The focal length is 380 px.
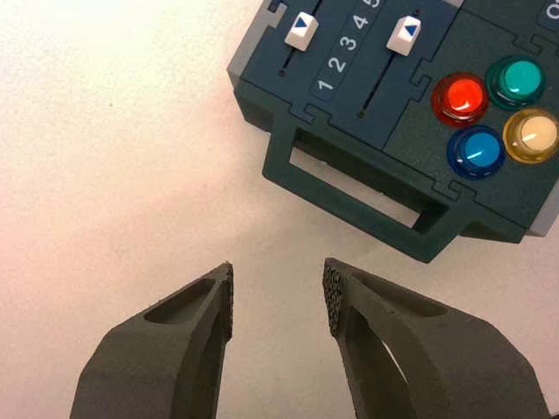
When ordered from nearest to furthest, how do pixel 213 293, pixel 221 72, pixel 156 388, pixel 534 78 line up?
1. pixel 156 388
2. pixel 213 293
3. pixel 534 78
4. pixel 221 72

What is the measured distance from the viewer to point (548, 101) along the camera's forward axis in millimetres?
237

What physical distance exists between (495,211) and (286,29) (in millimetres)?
171

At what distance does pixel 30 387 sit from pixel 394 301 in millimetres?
372

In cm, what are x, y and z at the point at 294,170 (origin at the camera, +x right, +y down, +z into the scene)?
(0.9, -2.4, 23.9)

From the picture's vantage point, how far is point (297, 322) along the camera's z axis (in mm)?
326

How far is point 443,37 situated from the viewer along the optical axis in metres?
0.239

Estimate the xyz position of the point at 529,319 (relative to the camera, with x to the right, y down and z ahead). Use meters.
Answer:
(0.206, 0.091, 0.324)

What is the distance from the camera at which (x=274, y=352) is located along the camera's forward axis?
0.326 meters

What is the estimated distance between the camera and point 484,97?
0.755ft

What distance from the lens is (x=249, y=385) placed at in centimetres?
32.6

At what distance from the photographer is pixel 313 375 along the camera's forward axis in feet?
1.068

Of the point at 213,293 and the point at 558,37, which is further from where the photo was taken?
the point at 558,37

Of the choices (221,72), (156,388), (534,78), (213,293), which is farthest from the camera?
(221,72)

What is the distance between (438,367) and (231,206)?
26.7cm

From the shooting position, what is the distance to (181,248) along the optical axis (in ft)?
1.072

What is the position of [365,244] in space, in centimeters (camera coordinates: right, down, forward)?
(7.2, 3.0, 32.6)

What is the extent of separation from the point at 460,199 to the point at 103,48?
31.5cm

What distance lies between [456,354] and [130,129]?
0.319m

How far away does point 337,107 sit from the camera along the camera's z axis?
238 millimetres

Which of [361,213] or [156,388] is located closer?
[156,388]

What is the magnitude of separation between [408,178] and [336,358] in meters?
0.173

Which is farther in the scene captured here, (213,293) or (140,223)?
(140,223)
